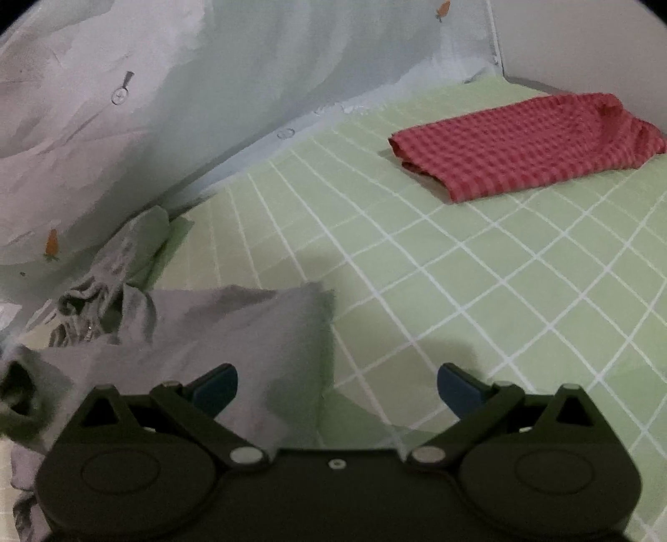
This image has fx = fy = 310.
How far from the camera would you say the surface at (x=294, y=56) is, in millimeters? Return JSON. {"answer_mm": 380}
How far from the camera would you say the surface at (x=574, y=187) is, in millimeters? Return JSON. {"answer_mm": 221}
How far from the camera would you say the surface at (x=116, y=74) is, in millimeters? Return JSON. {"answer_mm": 272}
